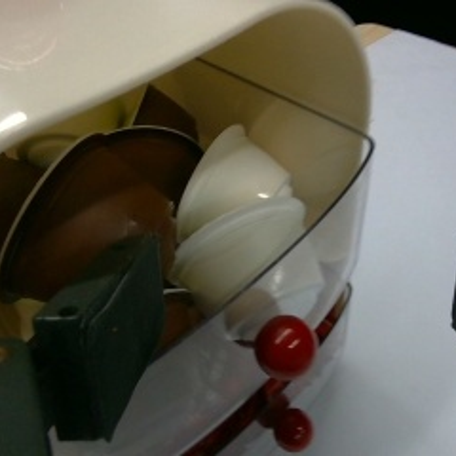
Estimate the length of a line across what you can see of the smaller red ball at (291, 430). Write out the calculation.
True size ≈ 1.6 cm
Edges: (274, 430), (312, 430)
Size in the image = 312 − 274 = 38 px
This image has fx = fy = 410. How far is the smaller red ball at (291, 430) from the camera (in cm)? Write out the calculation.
Distance from the camera = focal length × true size ÷ size in the image = 410 × 1.6 ÷ 38 = 17.3 cm
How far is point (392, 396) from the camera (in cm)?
23.4
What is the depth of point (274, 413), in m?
0.173
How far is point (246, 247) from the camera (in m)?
0.128
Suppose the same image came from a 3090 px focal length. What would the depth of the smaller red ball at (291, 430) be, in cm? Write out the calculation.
Distance from the camera = focal length × true size ÷ size in the image = 3090 × 1.6 ÷ 38 = 130.1 cm
